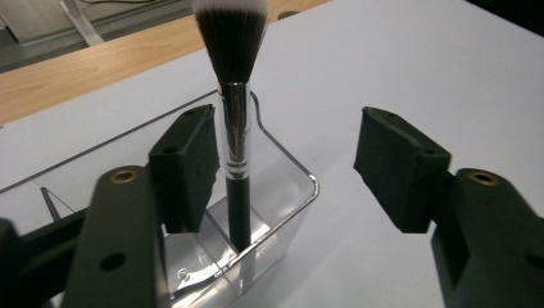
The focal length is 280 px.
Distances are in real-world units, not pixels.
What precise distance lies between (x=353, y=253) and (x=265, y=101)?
0.509ft

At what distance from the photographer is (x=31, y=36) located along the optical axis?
1.305 m

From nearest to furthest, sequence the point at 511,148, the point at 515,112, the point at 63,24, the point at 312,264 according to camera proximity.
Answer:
the point at 312,264
the point at 511,148
the point at 515,112
the point at 63,24

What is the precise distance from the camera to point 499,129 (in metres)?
0.276

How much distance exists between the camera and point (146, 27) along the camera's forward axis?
145.6 centimetres

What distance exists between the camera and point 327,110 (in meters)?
0.270

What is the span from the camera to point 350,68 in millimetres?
313

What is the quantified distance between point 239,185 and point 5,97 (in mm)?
279

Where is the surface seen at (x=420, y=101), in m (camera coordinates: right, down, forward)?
(0.156, -0.056, 0.292)

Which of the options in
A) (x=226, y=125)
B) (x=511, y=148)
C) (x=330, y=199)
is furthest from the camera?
(x=511, y=148)

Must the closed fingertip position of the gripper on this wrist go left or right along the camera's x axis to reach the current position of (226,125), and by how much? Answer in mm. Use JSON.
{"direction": "left", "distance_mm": 23}

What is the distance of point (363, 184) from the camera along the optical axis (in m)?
0.225

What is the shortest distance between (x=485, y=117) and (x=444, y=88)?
0.164 ft

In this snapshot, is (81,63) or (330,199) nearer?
(330,199)

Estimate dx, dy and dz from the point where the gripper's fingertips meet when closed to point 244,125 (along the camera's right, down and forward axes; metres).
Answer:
(-0.015, -0.007, 0.001)

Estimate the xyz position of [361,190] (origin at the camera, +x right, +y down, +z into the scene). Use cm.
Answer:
(7.0, 2.9, 22.1)

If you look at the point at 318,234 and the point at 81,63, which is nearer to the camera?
the point at 318,234

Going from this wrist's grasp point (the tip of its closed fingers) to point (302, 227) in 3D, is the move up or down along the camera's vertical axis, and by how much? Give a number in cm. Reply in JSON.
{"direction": "down", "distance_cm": 5.7}

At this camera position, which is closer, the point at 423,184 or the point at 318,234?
the point at 423,184

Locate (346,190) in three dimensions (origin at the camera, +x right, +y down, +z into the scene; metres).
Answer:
(0.058, 0.029, 0.219)

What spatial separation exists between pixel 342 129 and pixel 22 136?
0.866ft

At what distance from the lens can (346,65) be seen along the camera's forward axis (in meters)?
0.317

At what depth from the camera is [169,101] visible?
10.04 inches

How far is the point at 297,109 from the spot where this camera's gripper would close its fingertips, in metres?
0.165

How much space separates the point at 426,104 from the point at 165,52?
29.9 centimetres

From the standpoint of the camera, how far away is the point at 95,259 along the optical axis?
5.2cm
